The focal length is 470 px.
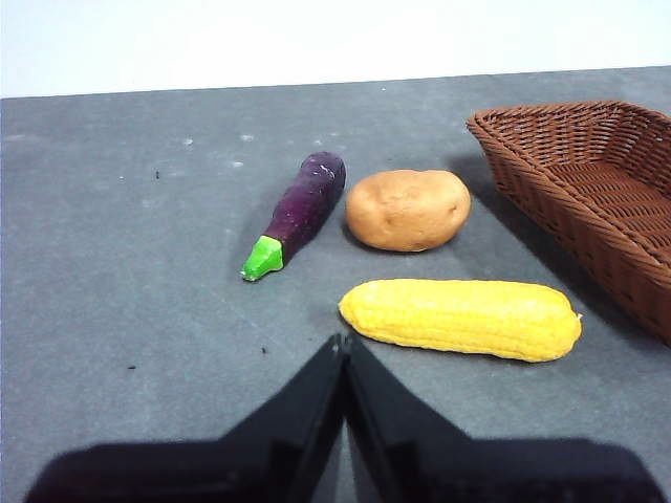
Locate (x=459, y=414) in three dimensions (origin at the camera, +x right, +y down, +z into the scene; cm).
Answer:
(6.0, 8.4, 24.8)

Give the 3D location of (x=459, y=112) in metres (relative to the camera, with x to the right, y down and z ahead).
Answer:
(0.155, -0.186, 0.635)

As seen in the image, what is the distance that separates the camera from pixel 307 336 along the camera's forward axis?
0.289 m

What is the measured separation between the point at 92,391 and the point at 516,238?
12.49 inches

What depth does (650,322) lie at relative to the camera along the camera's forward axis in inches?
11.33

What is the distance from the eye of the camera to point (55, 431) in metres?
0.232

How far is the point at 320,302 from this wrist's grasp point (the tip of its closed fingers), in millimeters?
184

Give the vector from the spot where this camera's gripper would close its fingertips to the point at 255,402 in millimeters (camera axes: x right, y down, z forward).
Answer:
(-46, 52, 116)

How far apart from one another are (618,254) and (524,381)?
0.094m

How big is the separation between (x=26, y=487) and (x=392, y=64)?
70.3 centimetres

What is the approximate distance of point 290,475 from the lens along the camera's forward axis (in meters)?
0.067

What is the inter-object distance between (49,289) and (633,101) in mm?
758

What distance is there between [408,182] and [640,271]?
153mm

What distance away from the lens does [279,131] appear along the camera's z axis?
564mm

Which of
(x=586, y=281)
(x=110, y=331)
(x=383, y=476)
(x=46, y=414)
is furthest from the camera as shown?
(x=586, y=281)

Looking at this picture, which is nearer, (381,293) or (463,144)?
(381,293)

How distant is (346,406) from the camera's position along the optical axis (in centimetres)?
11.2

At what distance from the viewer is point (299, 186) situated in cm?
37.4

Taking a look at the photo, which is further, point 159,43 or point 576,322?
point 159,43

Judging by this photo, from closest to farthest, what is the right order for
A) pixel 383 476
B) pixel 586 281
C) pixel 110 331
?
1. pixel 383 476
2. pixel 110 331
3. pixel 586 281

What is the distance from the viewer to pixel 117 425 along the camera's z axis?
23.6 cm

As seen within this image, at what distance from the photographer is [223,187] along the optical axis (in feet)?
1.456

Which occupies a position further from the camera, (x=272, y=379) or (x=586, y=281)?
(x=586, y=281)

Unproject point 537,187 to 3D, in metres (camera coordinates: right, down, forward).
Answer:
(0.139, -0.047, 0.342)

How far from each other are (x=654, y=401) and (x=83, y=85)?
725mm

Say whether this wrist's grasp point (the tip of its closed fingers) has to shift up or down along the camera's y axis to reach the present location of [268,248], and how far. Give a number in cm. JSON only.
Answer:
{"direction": "up", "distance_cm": 2.9}

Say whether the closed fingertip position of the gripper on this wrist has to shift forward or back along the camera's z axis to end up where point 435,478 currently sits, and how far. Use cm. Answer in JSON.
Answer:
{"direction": "back", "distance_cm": 8.1}
